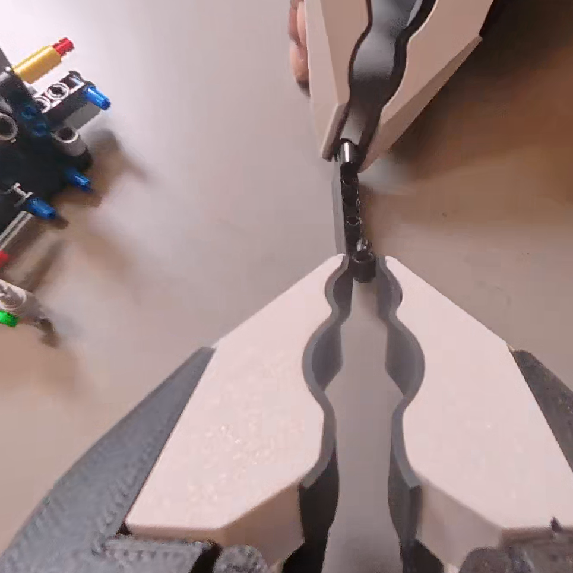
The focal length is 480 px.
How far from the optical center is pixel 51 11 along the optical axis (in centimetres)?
22.7

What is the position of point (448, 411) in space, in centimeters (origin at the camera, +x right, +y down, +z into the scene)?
(2.9, 2.2, 7.7)

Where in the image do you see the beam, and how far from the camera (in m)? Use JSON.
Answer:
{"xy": [352, 212], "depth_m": 0.180}

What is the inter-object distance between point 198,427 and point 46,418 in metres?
0.109

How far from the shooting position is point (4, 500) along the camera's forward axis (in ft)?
0.527

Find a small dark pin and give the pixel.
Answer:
(363, 266)

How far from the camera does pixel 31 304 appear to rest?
0.167 metres

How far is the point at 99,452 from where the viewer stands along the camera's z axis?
0.079 m

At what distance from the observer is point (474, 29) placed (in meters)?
0.159

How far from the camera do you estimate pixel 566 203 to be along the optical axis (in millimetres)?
200

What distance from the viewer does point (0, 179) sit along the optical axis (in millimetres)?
184

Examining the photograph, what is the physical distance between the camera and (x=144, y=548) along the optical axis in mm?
64

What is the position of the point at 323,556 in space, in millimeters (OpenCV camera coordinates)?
(14, 89, 153)
